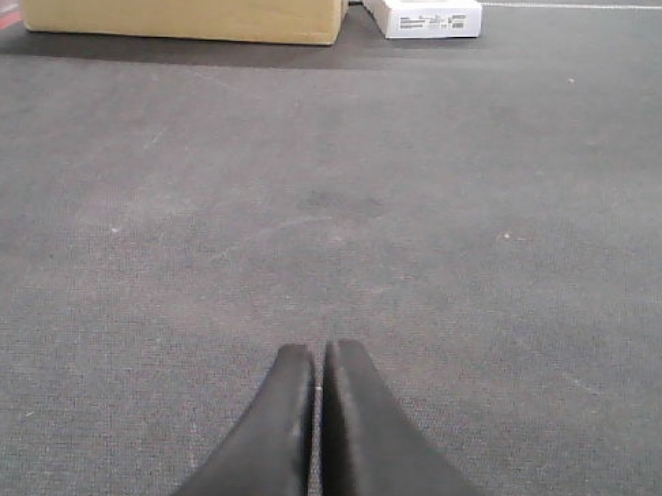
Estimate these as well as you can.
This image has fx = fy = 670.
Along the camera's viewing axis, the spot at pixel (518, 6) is 121 cm out.
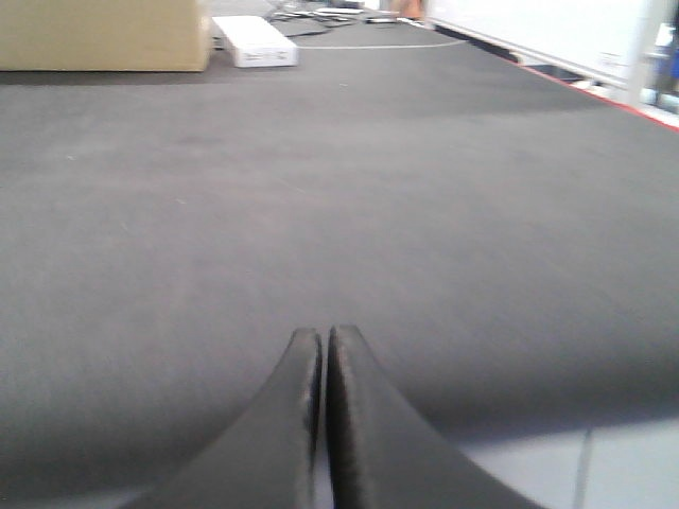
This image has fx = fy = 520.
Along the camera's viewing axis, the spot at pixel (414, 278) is 45 cm out.
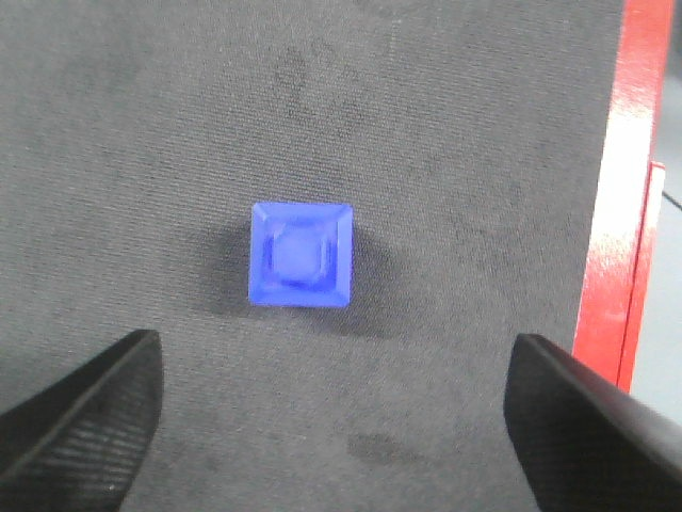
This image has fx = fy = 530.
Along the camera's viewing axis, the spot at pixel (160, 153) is 30 cm out.
